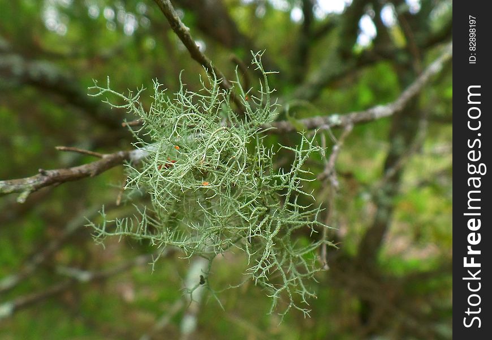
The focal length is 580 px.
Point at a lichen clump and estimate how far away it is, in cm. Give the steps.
Position in the image: (223, 185)
Edges: (96, 85), (311, 293)
Size in pixels = sqrt((311 - 96)**2 + (293 - 85)**2) = 299 px
Real size ~ 8.5 cm
Distance = focal length * real size / size in pixels = 580 * 8.5 / 299 = 16.5 cm
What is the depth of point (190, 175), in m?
0.163
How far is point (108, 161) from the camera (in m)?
0.173
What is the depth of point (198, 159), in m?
0.159
